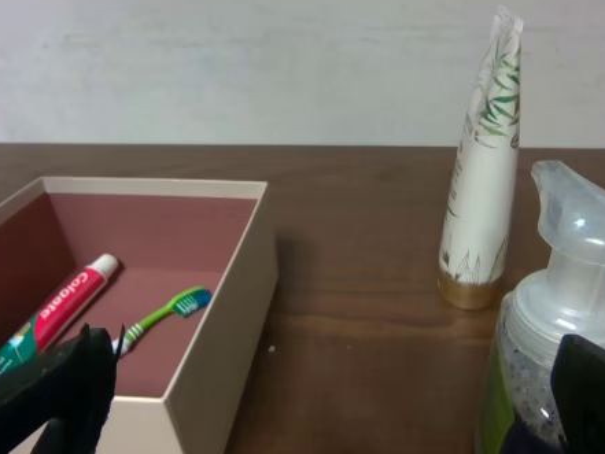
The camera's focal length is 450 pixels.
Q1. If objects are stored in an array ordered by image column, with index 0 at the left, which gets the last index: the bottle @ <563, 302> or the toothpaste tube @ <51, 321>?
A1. The bottle.

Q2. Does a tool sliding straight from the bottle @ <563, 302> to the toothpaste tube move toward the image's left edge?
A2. Yes.

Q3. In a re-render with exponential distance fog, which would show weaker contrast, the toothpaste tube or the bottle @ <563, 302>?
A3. The toothpaste tube.

